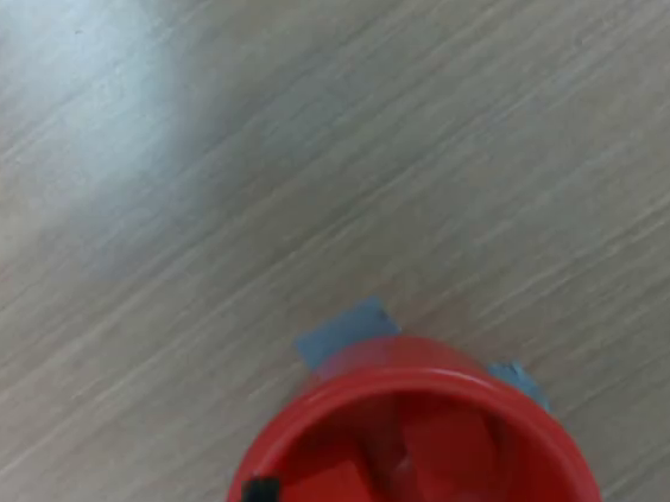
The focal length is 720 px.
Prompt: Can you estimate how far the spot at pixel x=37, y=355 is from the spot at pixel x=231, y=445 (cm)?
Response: ~7.5 cm

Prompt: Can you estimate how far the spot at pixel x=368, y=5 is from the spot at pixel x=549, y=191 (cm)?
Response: ~8.7 cm

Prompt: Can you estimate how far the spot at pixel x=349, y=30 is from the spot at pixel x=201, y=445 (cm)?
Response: ~15.2 cm

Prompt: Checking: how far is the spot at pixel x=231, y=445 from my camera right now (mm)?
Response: ~257 mm

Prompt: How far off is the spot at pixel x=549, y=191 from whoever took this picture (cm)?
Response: ~24.5 cm

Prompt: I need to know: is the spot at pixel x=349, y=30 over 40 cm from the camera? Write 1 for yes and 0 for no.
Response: 0

